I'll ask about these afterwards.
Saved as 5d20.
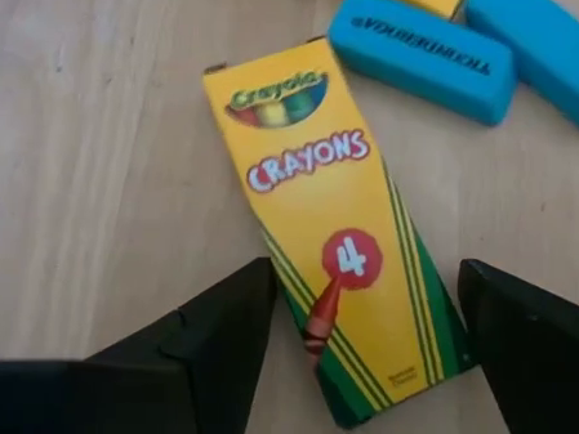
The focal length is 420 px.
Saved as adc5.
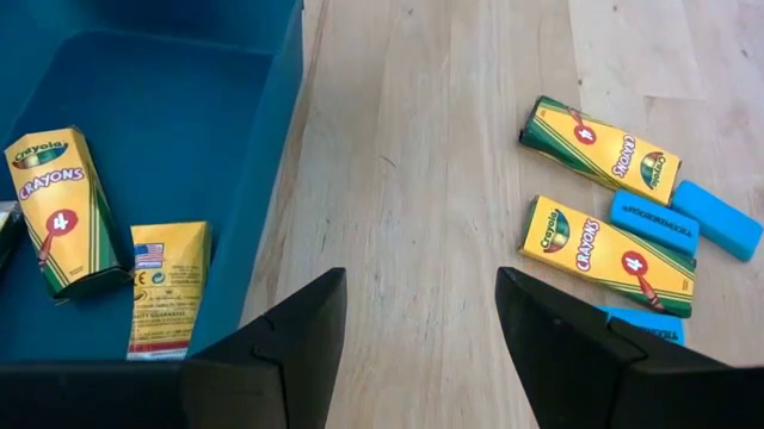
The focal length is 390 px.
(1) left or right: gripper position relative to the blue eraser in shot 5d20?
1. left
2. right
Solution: 1
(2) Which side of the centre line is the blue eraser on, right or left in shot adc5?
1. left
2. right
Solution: 2
